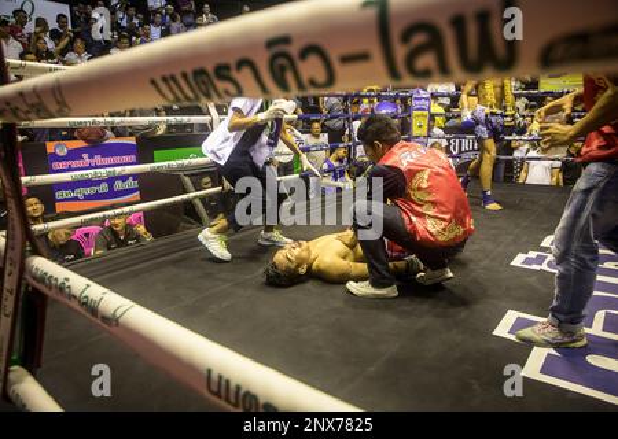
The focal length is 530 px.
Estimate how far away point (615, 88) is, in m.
1.952
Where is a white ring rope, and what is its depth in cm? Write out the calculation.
Location: (129, 121)
Edges: (19, 124), (297, 118)
Apparent size = √((297 − 19)² + (124 − 118)²) = 278 px
Actual size ≈ 178.3 cm
Depth = focal length × actual size ÷ apparent size = 530 × 178.3 ÷ 278 = 339.9 cm
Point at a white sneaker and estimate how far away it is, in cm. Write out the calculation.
Location: (371, 290)
Edges: (346, 287), (397, 294)
Apparent size = √((397 − 346)² + (294 − 287)²) = 51 px
Actual size ≈ 28.3 cm
Depth = focal length × actual size ÷ apparent size = 530 × 28.3 ÷ 51 = 294.1 cm
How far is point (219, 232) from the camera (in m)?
3.731
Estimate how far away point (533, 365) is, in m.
2.275
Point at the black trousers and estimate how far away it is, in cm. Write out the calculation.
Location: (394, 235)
Edges: (352, 217), (442, 268)
Apparent size = √((442 − 352)² + (268 − 217)²) = 103 px
Actual size ≈ 58.4 cm
Depth = focal length × actual size ÷ apparent size = 530 × 58.4 ÷ 103 = 300.5 cm
